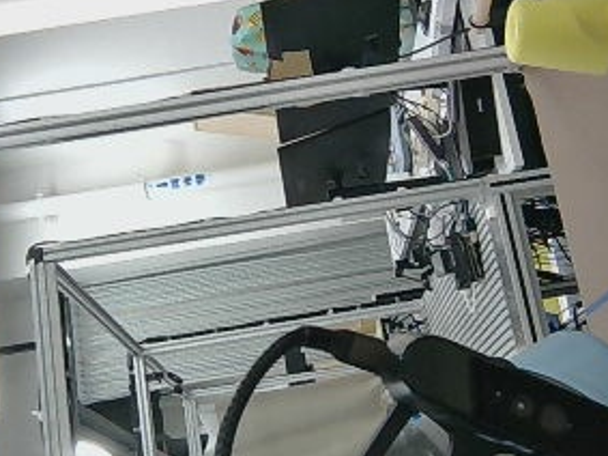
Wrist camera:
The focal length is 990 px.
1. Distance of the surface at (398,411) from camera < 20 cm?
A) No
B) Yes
A) No
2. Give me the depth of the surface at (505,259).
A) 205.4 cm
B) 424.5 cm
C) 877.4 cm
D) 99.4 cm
A) 205.4 cm
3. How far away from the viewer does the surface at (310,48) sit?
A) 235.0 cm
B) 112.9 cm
A) 235.0 cm
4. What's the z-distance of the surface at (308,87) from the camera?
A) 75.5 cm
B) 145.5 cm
B) 145.5 cm
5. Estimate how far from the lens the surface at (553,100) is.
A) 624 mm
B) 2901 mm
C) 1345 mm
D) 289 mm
C) 1345 mm
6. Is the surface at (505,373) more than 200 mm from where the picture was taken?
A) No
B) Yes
B) Yes
